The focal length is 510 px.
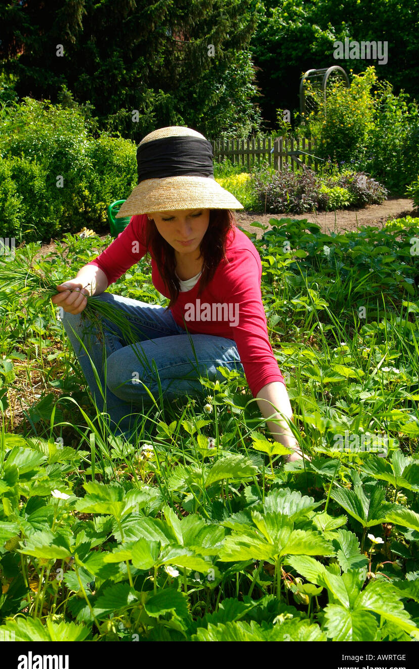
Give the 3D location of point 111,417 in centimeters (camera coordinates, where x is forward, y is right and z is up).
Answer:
(219, -42, -36)

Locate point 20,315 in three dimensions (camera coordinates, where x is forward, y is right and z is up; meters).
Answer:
(2.96, -1.09, 0.11)

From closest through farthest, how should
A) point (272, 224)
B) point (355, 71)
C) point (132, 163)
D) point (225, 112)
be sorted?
point (272, 224) → point (132, 163) → point (225, 112) → point (355, 71)

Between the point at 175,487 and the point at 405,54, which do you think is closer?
the point at 175,487

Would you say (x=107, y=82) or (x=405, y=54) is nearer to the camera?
(x=107, y=82)

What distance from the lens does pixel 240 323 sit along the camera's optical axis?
185cm

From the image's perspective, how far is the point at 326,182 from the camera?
26.2ft

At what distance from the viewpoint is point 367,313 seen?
9.63ft

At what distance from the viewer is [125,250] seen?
7.98 ft

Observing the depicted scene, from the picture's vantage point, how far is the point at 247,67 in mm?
16231

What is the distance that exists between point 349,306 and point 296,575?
1.99 metres

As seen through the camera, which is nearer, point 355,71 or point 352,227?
point 352,227

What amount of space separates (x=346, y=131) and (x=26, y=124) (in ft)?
20.3

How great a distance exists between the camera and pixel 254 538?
1.01 m

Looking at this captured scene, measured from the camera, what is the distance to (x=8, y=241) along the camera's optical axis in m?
5.24

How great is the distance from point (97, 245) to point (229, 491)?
318 centimetres

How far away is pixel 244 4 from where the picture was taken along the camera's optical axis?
14337 mm

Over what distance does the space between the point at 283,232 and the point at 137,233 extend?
1901 millimetres

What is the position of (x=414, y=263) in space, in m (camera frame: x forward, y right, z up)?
(3.42, 1.38, 0.48)

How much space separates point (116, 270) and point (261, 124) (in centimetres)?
1716

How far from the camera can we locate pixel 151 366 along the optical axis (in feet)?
7.02

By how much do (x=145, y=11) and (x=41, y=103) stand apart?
5.39 meters

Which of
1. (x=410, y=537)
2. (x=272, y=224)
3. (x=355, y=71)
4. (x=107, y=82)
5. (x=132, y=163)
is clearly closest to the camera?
(x=410, y=537)
